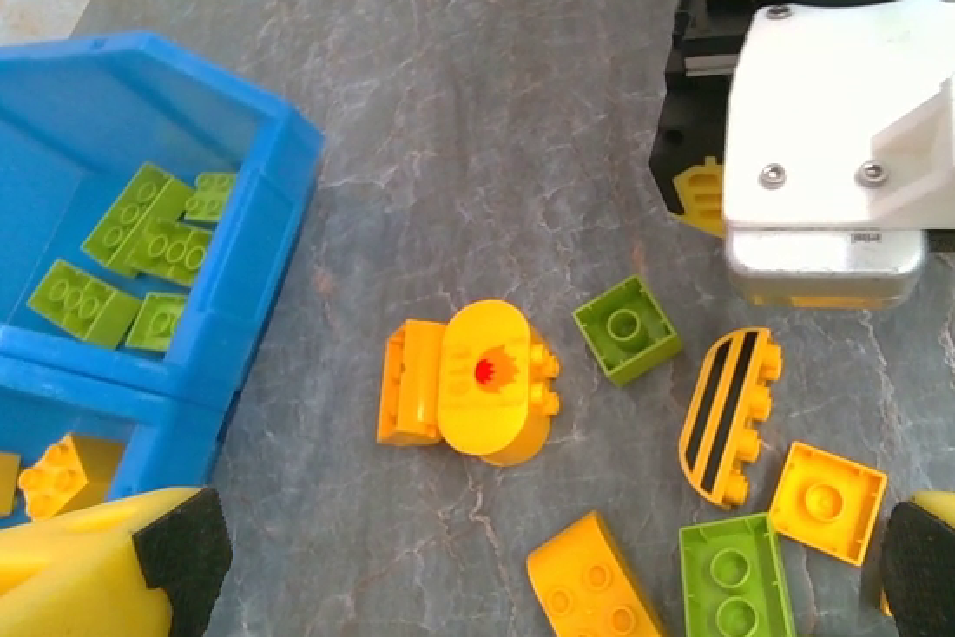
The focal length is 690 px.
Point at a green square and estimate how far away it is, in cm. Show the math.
Position in the image: (625, 327)
Endpoints: (604, 291), (649, 369)
Apparent span = sqrt((649 - 604)^2 + (369 - 291)^2) = 90 px
Real span: about 3.6 cm
Depth = focal length * real span / apparent span = 690 * 3.6 / 90 = 27.6 cm
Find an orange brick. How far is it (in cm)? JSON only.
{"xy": [599, 601], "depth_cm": 23.7}
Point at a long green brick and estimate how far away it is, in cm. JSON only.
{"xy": [745, 601], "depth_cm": 21.2}
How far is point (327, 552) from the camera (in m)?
0.299
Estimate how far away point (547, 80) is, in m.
0.366
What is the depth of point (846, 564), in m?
0.232
